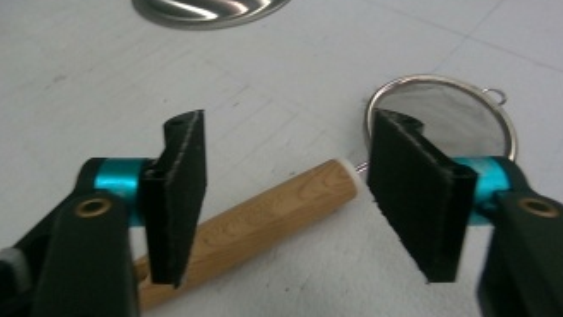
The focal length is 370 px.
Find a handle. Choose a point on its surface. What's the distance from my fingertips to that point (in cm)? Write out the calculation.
Where the fingertips would meet: pixel (278, 153), depth ~ 11.2 cm
Handle: pixel (264, 220), depth ~ 15.1 cm
Forward = object depth - fingertip depth = 15.1 - 11.2 = 3.9 cm
Right of the fingertips ~ -0.3 cm
Down from the fingertips ~ 3.0 cm
Distance = sqrt(forward**2 + right**2 + down**2) = sqrt(3.9**2 + (-0.3)**2 + 3.0**2) = 4.9 cm
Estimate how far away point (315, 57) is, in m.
0.25
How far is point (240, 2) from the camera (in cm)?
29.2
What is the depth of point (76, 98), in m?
0.24
